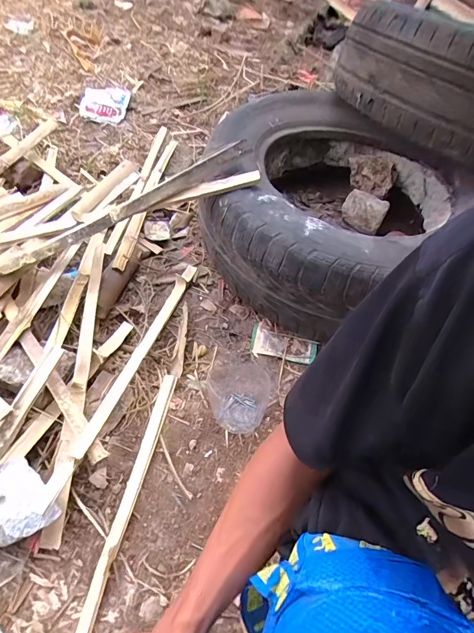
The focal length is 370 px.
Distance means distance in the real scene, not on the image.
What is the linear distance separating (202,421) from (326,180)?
666 millimetres

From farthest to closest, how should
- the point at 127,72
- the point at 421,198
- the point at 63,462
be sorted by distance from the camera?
the point at 127,72 → the point at 421,198 → the point at 63,462

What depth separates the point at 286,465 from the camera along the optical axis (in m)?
0.353

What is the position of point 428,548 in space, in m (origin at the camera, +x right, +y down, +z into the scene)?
(0.147, 0.178, 0.288)

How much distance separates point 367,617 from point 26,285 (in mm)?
715

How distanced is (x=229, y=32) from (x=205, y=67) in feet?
1.052

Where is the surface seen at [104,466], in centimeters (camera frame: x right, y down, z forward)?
(-20.2, 22.9, 57.3)

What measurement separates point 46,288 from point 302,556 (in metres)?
0.581

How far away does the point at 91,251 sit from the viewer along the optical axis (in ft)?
2.449

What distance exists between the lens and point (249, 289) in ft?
2.172

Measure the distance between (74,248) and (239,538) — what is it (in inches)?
21.05

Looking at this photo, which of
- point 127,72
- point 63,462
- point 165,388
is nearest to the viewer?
point 63,462

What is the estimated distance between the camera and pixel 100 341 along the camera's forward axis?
0.707m

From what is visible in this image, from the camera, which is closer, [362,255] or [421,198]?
[362,255]

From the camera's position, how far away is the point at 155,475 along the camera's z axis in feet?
1.874

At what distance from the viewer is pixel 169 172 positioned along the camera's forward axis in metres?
0.995

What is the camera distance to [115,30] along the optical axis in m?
1.271

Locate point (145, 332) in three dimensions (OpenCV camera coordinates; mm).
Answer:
(-174, 30, 710)

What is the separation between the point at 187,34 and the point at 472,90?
1.165 metres

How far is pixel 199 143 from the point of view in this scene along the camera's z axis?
1.055 meters

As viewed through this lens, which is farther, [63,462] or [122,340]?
[122,340]

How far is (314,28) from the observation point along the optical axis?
1581 millimetres

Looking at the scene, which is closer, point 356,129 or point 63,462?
point 63,462
